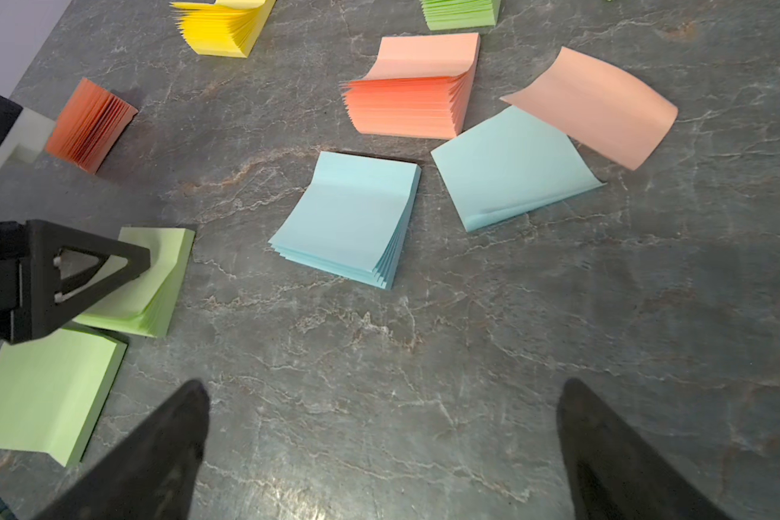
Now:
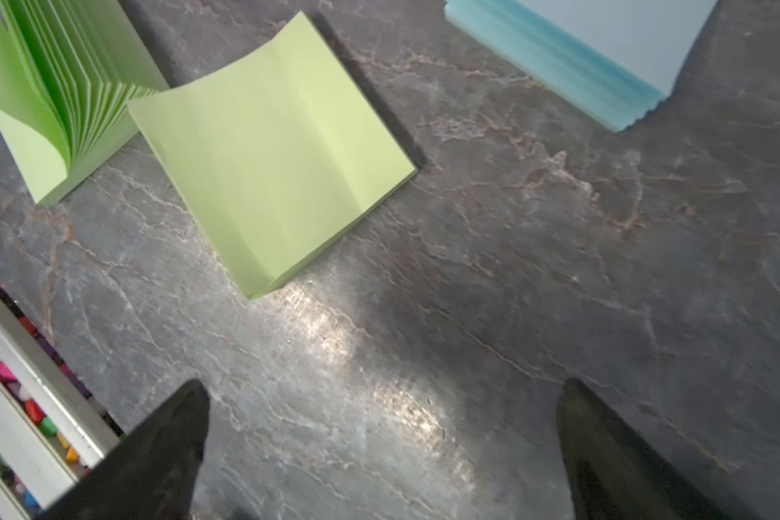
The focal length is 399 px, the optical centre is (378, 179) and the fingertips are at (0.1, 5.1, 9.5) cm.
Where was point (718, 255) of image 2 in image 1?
[465, 342]
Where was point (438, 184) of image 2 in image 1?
[306, 362]
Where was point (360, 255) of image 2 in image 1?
[271, 432]
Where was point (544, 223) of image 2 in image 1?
[368, 363]
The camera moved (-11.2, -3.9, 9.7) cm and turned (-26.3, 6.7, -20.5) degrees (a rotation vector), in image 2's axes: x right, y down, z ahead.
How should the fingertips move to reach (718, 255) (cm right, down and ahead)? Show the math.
Same point in image 1: (465, 342)
Lens distortion: small
With the camera's turn undone = (465, 342) rotated by (26.3, -6.7, 20.5) degrees = (387, 163)
Disparity in x = 387 − 718 = -331 px
Pixels from centre = 387 − 378 = 9 px
Depth = (focal length × move right − pixels from centre × move ahead) / disparity = (399 × (-11.2) − 9 × 9.7) / (-331) = (-4468.8 − 87.3) / (-331) = -4556.1 / (-331) = 13.8 cm
Right of the camera = (x − centre x) × depth / focal length = (718 − 378) × 13.8 / 399 = 11.8 cm
Down from the camera = (y − centre y) × depth / focal length = (255 − 179) × 13.8 / 399 = 2.6 cm
From the fingertips = (right, down, depth) − fingertips = (11.8, 2.6, 13.8) − (0.1, 5.1, 9.5) = (11.7, -2.5, 4.3) cm
Between the fingers? no
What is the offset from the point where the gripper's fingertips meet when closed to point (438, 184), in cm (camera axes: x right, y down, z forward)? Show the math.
Same point in image 1: (306, 362)
Lens distortion: small
With the camera's turn undone = (306, 362) rotated by (26.3, -6.7, 20.5) degrees = (239, 131)
Disparity in x = 239 − 438 = -199 px
Pixels from centre = 239 − 378 = -139 px
Depth = (focal length × move right − pixels from centre × move ahead) / disparity = (399 × (-11.2) − (-139) × 9.7) / (-199) = (-4468.8 − (-1348.3)) / (-199) = -3120.5 / (-199) = 15.7 cm
Right of the camera = (x − centre x) × depth / focal length = (438 − 378) × 15.7 / 399 = 2.4 cm
Down from the camera = (y − centre y) × depth / focal length = (184 − 179) × 15.7 / 399 = 0.2 cm
From the fingertips = (right, down, depth) − fingertips = (2.4, 0.2, 15.7) − (0.1, 5.1, 9.5) = (2.3, -4.9, 6.2) cm
Between the fingers? no
